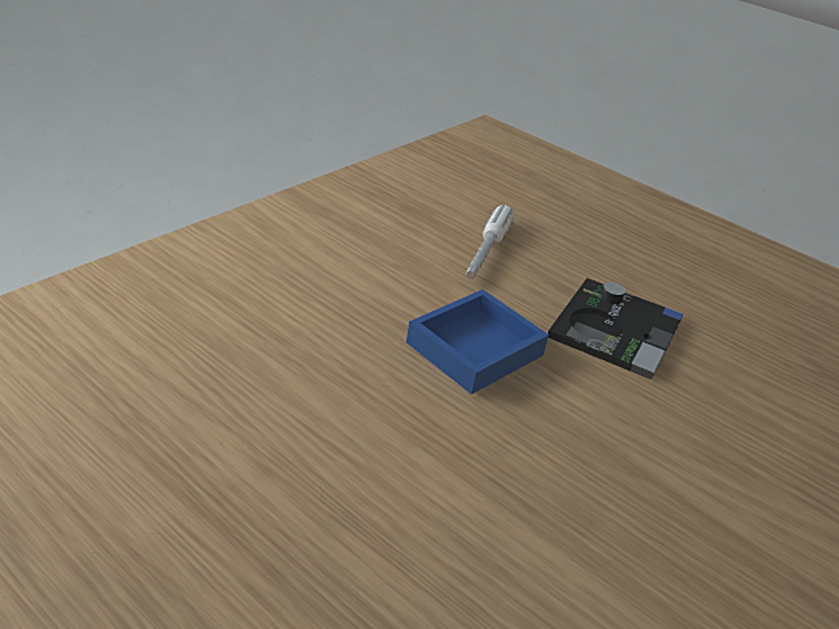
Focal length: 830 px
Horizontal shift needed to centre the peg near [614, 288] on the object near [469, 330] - 153 millimeters
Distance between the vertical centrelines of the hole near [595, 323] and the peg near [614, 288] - 48 millimeters
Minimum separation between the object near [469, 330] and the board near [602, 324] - 21 millimeters
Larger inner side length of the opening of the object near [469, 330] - 72 millimeters
